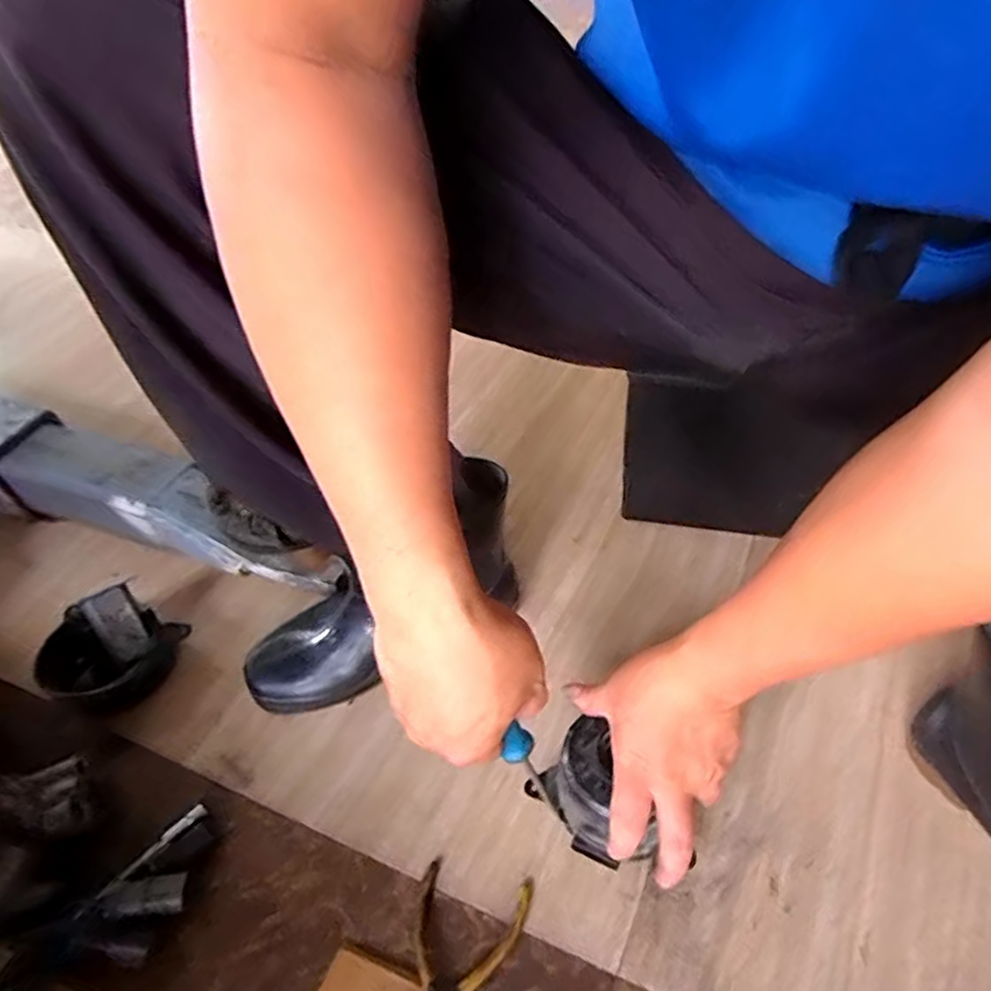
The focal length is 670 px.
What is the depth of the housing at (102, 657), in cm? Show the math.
Edge pixels: (126, 583), (52, 698)
Actual span ~ 11.9 cm
Span in the image = sqrt((126 - 52)**2 + (698 - 583)**2) = 137 px
Distance = focal length * actual span / span in the image = 670 * 11.9 / 137 = 58.2 cm
